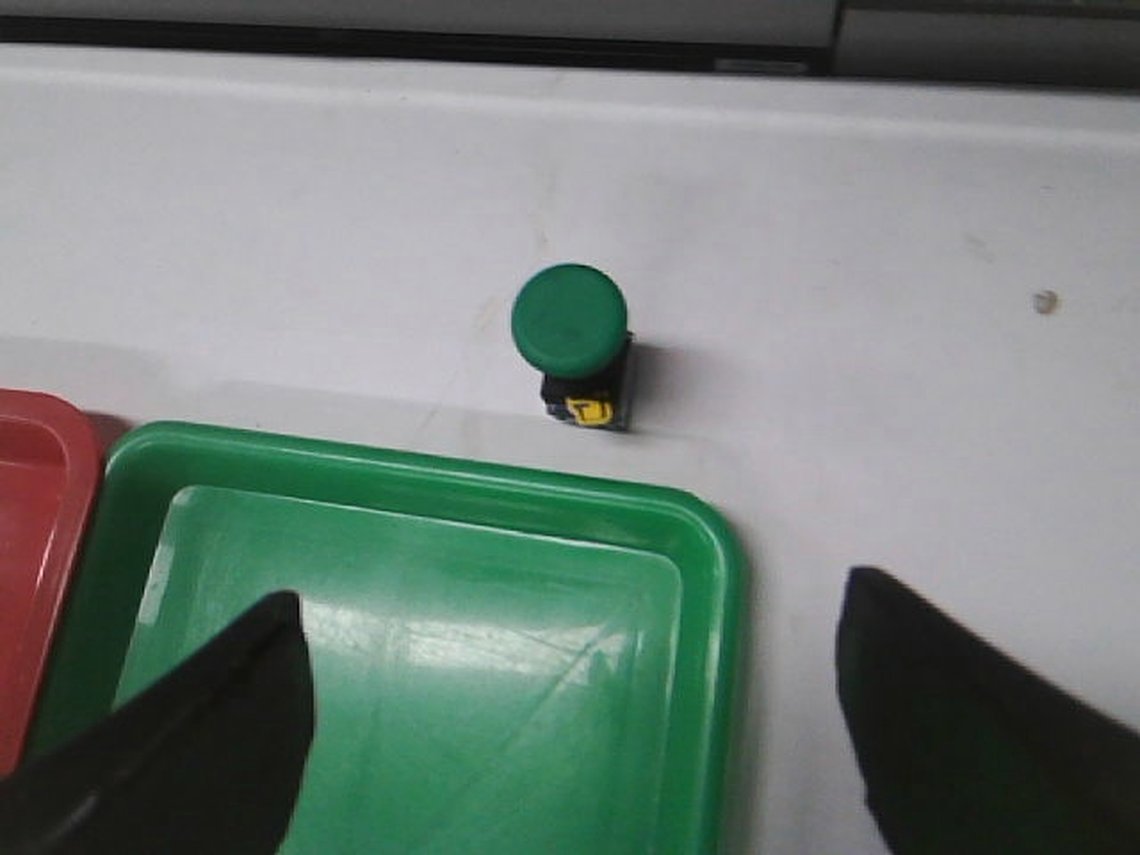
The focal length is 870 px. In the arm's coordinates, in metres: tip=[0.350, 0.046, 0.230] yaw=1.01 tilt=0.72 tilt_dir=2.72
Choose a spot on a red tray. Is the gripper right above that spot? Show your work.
Red tray: at (48, 446)
Going straight down, the gripper lands at: (658, 698)
Gap right in the picture ≈ -0.241 m
Gap up in the picture ≈ 0.101 m
Picture right, in the arm's axes = (cos(yaw), sin(yaw)) = (cos(1.01), sin(1.01)) = (0.532, 0.847)
Picture up, in the arm's axes = (-sin(yaw), cos(yaw)) = (-0.847, 0.532)
Move = gap right × picture right + gap up × picture up = -0.241 × (0.532, 0.847) + 0.101 × (-0.847, 0.532) = (-0.214, -0.150) m
New position = tip + move = (0.350, 0.046) + (-0.214, -0.150) = (0.136, -0.104) m
Distance to move = √((-0.214)² + (-0.150)²) = 0.261 m
Lined up (within 0.02 m)? 0.261 ≥ 0.02, so no
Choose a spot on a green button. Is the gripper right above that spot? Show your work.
Green button: at (567, 319)
Going straight down, the gripper lands at: (658, 698)
Gap right in the picture ≈ -0.020 m
Gap up in the picture ≈ 0.113 m
Picture right, in the arm's axes = (cos(yaw), sin(yaw)) = (cos(1.01), sin(1.01)) = (0.532, 0.847)
Picture up, in the arm's axes = (-sin(yaw), cos(yaw)) = (-0.847, 0.532)
Move = gap right × picture right + gap up × picture up = -0.020 × (0.532, 0.847) + 0.113 × (-0.847, 0.532) = (-0.106, 0.043) m
New position = tip + move = (0.350, 0.046) + (-0.106, 0.043) = (0.244, 0.089) m
Distance to move = √((-0.106)² + 0.043²) = 0.114 m
Lined up (within 0.02 m)? 0.114 ≥ 0.02, so no
